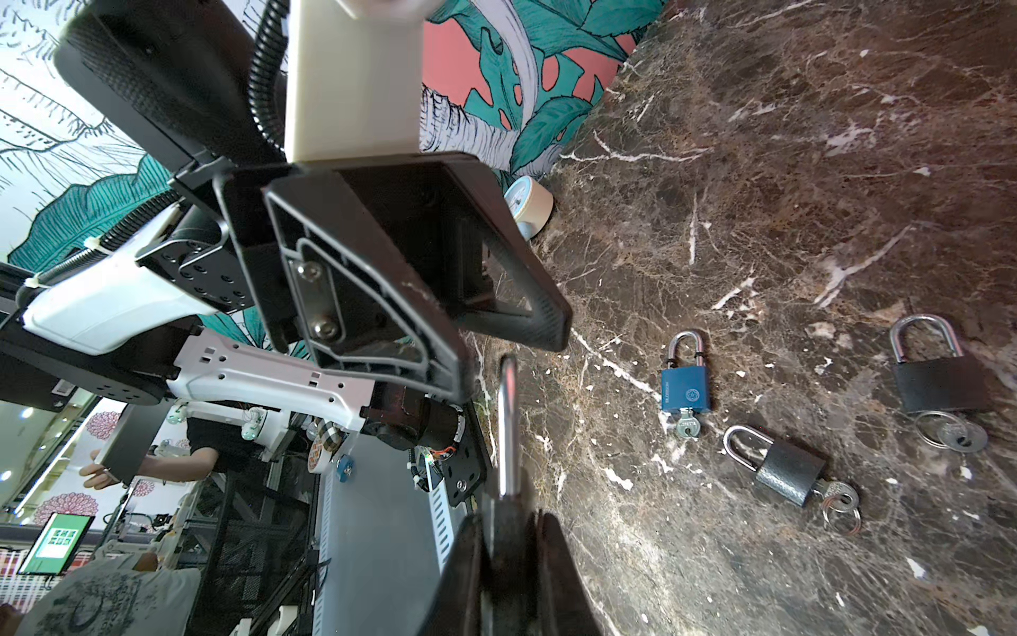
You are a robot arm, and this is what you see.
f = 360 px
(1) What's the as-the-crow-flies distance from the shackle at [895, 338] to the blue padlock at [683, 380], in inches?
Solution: Roughly 5.1 in in a straight line.
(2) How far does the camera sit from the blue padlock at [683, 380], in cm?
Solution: About 30.5 cm from the camera.
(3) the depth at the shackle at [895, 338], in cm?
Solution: The depth is 22.3 cm.
